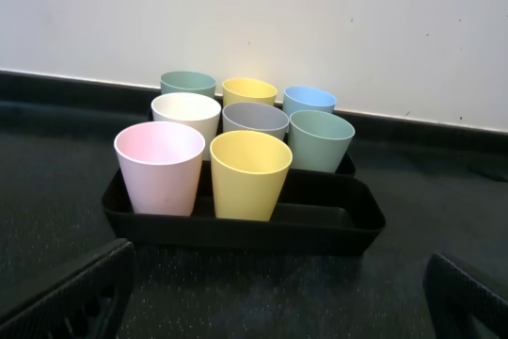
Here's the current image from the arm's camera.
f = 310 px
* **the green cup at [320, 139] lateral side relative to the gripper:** right
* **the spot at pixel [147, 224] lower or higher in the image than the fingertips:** higher
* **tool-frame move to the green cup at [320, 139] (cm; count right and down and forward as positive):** [4.4, 4.2, 23.7]
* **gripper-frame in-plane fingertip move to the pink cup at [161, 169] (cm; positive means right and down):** [-9.0, 3.2]
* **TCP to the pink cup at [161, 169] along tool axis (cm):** 13.8
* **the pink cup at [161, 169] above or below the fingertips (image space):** above
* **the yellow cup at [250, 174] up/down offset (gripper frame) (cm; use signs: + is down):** 3.7
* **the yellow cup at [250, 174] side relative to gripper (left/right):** left
